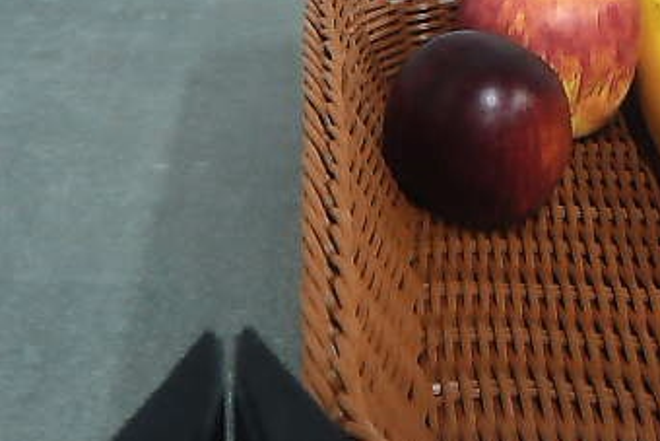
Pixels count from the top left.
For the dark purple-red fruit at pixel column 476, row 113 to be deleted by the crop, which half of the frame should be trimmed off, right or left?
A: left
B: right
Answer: B: right
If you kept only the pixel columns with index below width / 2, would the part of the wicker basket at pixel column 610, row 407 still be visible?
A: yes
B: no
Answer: B: no
